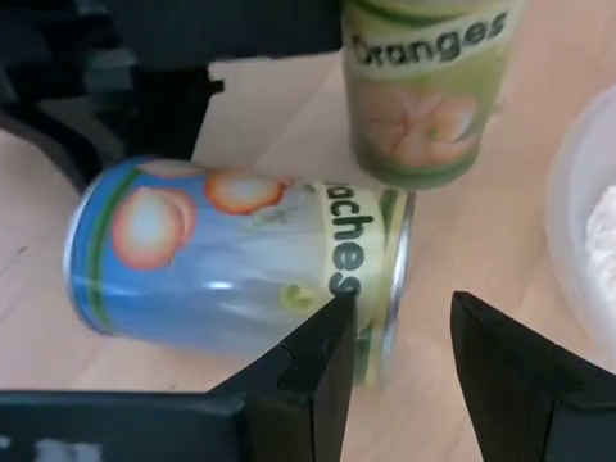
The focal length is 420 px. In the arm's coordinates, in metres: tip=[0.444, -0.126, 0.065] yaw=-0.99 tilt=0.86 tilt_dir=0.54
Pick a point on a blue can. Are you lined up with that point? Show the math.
Blue can: pixel (238, 277)
Going straight down, the gripper lands at: (399, 313)
Error right in the picture: about -0.044 m
Error up in the picture: about 0.009 m
Picture right, in the arm's axes = (cos(yaw), sin(yaw)) = (cos(-0.99), sin(-0.99)) = (0.549, -0.836)
Picture up, in the arm's axes = (-sin(yaw), cos(yaw)) = (0.836, 0.549)
Move = error right * picture right + error up * picture up = -0.044 * (0.549, -0.836) + 0.009 * (0.836, 0.549) = (-0.017, 0.042) m
Target = tip + move = (0.444, -0.126) + (-0.017, 0.042) = (0.427, -0.084) m
Length of the move = sqrt((-0.017)^2 + 0.042^2) = 0.045 m
Lined up (within 0.02 m)? 0.045 >= 0.02, so no
